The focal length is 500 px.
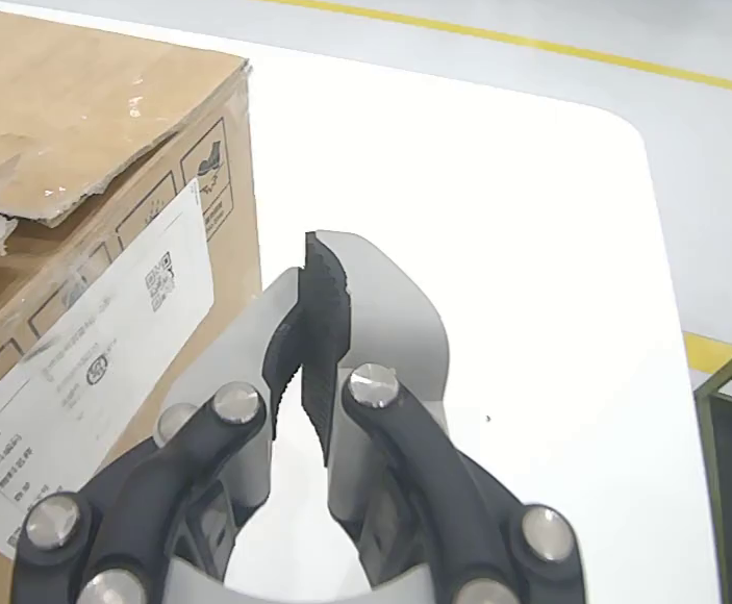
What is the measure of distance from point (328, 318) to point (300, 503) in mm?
172

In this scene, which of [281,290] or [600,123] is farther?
[600,123]

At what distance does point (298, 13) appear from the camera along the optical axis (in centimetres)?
204.0

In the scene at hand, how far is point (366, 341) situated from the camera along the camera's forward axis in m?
0.104

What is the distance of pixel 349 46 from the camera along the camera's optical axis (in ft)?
6.193

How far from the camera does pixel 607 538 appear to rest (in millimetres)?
257

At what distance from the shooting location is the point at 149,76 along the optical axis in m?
0.178

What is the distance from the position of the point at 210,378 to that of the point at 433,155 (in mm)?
390

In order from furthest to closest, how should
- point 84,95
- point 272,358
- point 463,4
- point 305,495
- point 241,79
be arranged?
point 463,4 → point 305,495 → point 241,79 → point 84,95 → point 272,358

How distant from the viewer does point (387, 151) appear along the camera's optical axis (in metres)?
0.442

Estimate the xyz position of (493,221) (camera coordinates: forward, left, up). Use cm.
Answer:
(39.8, -9.6, 6.1)

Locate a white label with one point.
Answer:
(81, 366)

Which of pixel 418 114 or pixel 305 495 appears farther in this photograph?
pixel 418 114

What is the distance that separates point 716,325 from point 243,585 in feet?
4.236

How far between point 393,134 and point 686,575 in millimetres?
375

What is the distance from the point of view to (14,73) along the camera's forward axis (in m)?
0.170

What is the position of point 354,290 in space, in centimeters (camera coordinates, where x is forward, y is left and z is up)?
(10.8, 0.3, 0.2)

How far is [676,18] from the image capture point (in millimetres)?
2342
